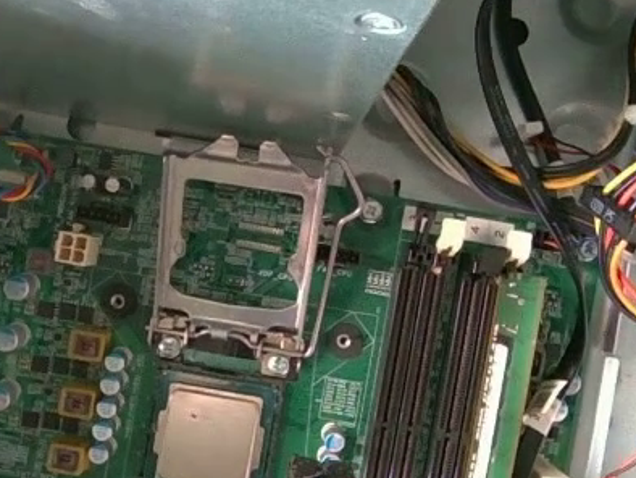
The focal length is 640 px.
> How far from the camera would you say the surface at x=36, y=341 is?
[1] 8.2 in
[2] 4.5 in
1
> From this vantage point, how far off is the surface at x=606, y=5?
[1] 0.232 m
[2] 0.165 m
1
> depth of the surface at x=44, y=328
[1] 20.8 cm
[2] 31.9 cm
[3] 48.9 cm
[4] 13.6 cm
1
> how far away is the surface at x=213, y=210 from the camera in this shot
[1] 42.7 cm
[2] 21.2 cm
2
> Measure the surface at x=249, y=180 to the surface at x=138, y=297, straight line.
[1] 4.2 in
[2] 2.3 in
2
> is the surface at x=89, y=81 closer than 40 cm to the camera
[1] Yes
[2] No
1
